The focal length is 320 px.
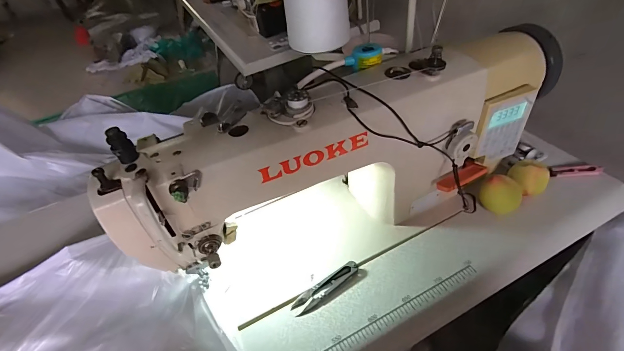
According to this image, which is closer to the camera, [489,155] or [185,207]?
[185,207]

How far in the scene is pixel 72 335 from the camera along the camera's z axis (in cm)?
39.8

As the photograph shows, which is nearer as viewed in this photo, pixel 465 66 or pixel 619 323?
pixel 465 66

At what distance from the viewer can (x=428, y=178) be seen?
0.459 meters

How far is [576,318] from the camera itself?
53.1 centimetres

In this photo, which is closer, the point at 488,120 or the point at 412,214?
the point at 488,120

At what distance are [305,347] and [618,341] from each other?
0.504 meters

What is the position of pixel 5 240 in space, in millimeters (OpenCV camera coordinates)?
(-613, 131, 634)

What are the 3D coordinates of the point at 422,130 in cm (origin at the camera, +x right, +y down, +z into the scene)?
(13.4, -5.5, 38.3)

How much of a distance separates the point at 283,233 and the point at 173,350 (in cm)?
22.3

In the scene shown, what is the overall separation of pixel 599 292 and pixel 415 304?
0.397 metres

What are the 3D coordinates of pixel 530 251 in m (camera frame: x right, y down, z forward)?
(0.308, 0.106, 0.446)

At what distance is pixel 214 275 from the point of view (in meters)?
0.458

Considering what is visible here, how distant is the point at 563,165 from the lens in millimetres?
534

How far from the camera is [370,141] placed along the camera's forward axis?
0.359 meters

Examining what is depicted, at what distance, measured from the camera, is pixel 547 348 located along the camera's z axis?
1.683 feet

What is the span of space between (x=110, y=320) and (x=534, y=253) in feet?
1.915

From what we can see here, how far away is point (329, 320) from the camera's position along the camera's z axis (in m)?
0.397

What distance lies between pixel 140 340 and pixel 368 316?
0.287 m

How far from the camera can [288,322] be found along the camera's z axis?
40.2 centimetres

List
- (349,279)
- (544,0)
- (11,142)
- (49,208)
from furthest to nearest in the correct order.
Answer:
(11,142)
(544,0)
(49,208)
(349,279)

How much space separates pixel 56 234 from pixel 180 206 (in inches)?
22.44

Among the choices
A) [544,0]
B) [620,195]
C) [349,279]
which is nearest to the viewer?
[349,279]
